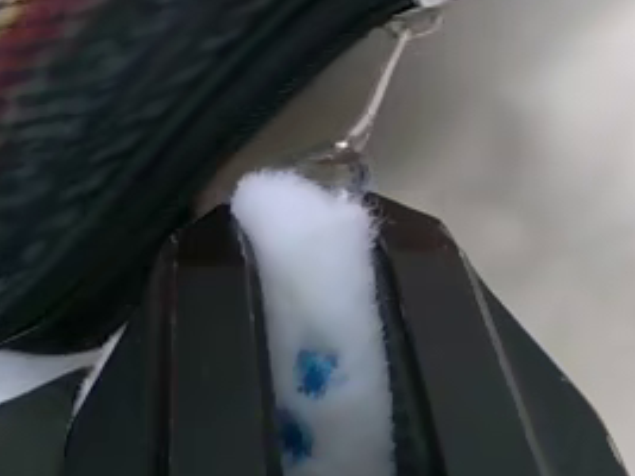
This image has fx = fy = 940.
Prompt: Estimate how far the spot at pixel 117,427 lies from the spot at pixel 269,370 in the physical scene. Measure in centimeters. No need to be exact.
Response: 1 centimeter.

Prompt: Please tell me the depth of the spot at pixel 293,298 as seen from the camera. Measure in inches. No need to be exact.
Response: 3 inches.

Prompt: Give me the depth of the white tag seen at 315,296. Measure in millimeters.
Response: 75 millimeters.

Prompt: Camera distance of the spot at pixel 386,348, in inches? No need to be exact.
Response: 3 inches.

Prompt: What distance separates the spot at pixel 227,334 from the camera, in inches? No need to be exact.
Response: 3 inches.

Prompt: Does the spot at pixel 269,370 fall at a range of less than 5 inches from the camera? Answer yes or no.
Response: Yes.

